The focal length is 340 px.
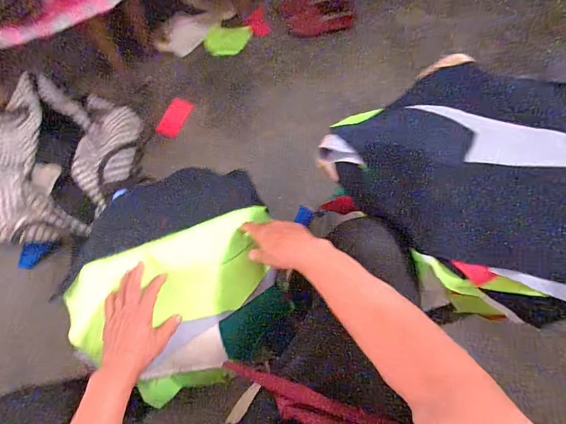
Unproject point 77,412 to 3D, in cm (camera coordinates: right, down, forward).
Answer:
(-24.1, 23.5, 37.8)

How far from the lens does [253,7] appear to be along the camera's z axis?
1.119 meters

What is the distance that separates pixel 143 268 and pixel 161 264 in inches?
1.10

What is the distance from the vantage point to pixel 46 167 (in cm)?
88.9

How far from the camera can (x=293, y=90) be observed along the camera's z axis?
3.941 feet

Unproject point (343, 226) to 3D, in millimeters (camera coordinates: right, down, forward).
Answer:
(101, 25, 594)

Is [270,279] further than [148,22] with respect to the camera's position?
No

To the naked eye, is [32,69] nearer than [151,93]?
Yes

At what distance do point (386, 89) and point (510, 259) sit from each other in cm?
79.8

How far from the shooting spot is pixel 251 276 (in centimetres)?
56.6

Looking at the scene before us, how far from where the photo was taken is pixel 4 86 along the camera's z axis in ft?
2.804

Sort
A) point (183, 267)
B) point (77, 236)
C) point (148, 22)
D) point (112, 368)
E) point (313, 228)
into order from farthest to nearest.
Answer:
1. point (148, 22)
2. point (77, 236)
3. point (313, 228)
4. point (183, 267)
5. point (112, 368)

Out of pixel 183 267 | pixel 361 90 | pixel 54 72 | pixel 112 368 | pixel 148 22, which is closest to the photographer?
pixel 112 368

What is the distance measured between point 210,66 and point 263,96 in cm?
20.4

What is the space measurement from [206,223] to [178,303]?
13.7 cm

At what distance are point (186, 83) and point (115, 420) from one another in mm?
998

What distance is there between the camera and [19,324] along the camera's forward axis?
0.906m

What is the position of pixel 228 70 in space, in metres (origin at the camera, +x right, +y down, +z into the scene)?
(-0.188, -0.480, 1.147)

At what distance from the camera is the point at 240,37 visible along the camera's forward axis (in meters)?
1.126

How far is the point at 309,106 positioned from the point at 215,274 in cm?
82.9

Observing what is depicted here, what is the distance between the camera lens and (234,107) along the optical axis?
3.849ft

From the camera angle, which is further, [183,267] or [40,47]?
[40,47]

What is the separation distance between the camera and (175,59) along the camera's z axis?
3.524ft
